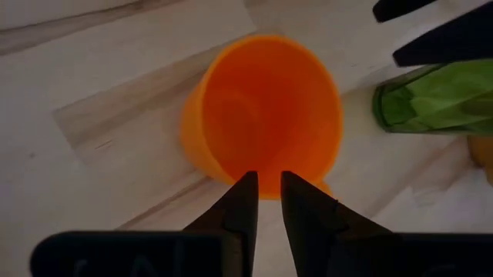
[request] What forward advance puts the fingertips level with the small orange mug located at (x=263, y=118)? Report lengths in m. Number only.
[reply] 0.106
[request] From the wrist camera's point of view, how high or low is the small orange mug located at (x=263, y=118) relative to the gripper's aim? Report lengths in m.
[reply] up 0.002
